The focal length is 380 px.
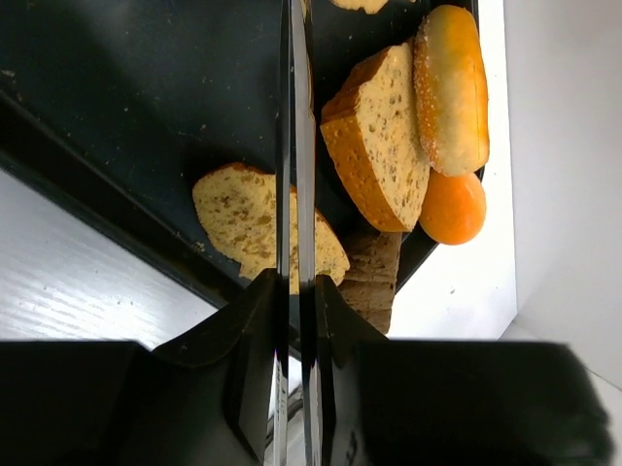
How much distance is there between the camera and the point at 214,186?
0.588 ft

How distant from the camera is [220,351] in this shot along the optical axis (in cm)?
7.2

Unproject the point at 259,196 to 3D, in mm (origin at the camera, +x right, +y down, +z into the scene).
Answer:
(-25, -19, 186)

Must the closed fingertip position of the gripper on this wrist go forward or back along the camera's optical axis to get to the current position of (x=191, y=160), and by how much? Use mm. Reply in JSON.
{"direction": "forward", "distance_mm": 34}

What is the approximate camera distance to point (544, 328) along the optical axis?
87.2cm

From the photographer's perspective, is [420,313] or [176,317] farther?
[420,313]

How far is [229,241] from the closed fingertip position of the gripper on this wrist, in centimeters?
6.9

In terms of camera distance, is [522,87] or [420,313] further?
[420,313]

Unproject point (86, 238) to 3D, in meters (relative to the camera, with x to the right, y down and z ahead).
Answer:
(-0.100, 0.001, 0.169)

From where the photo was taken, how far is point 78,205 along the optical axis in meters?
0.14

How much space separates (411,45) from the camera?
216 millimetres

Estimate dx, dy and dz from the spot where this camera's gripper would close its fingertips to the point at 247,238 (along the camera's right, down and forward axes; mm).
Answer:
(-28, -16, 56)

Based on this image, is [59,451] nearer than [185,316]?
Yes

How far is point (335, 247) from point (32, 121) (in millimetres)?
149

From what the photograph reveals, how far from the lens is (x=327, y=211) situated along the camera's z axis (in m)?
0.27

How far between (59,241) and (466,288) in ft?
1.76

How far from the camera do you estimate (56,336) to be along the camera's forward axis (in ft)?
0.59

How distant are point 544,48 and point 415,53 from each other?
0.527ft

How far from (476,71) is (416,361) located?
0.20 meters

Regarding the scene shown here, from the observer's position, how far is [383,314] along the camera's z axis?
261 mm

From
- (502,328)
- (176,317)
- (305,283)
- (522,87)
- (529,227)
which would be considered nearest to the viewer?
(305,283)

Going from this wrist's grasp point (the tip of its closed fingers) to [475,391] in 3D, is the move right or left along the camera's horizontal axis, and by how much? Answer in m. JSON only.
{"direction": "right", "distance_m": 0.020}

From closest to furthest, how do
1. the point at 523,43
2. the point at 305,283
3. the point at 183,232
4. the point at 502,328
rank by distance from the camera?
1. the point at 305,283
2. the point at 183,232
3. the point at 523,43
4. the point at 502,328

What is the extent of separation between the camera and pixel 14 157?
121mm

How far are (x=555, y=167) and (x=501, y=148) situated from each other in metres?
0.06

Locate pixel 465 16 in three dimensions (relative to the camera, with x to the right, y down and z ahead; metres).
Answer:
(0.082, -0.118, 0.201)

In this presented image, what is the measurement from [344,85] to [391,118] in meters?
0.03
